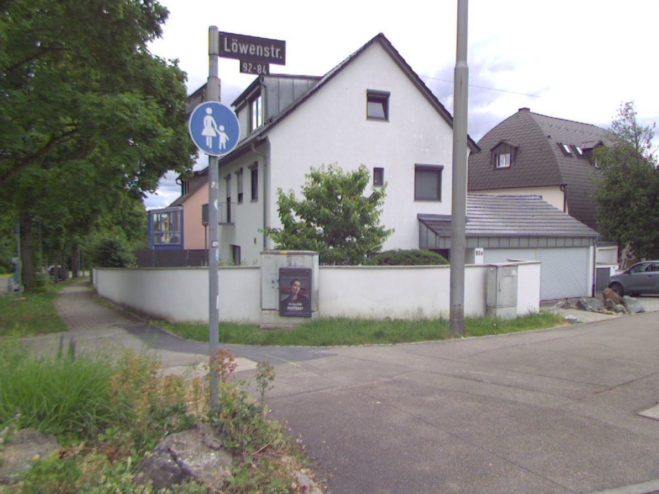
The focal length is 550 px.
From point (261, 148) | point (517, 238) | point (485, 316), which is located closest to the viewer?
point (485, 316)

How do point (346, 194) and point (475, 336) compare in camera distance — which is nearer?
point (475, 336)

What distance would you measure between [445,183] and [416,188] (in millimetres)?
1233

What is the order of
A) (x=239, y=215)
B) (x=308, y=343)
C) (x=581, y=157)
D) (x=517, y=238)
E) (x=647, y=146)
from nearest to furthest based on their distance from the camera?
1. (x=308, y=343)
2. (x=517, y=238)
3. (x=239, y=215)
4. (x=647, y=146)
5. (x=581, y=157)

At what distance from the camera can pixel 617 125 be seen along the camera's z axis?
96.6 feet

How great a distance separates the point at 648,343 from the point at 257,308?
7088 mm

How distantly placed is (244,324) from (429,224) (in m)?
10.9

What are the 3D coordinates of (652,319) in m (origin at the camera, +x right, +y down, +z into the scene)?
(7.19, 1.55, 11.91)

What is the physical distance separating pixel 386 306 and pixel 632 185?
22.5 meters

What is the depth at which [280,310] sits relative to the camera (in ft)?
34.7

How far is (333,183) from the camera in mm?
13040

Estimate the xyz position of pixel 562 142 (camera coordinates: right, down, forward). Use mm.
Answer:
(14370, -6222, 33367)

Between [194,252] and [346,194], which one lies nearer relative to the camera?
[346,194]

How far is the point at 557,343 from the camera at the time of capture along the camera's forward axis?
8.54m

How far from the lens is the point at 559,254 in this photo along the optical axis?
22.1 meters

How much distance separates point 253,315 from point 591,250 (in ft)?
57.3

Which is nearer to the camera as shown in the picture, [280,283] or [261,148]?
[280,283]

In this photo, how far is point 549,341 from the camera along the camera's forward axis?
8671 mm

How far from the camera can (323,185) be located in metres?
13.0

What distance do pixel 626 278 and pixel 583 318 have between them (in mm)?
13500

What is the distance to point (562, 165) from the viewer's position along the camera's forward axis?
3198 cm

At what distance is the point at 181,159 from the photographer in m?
15.8

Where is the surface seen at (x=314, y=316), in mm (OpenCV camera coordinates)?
(-273, 1262, 10263)
